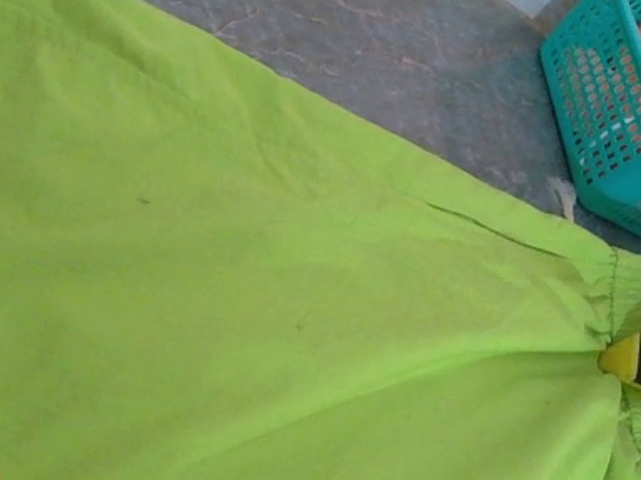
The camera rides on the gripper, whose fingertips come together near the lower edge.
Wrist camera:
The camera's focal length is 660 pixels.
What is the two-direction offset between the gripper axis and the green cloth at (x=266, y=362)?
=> Left by 0.9 inches, then down by 4.2 inches.
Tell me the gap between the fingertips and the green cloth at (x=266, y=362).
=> 7.7 inches.
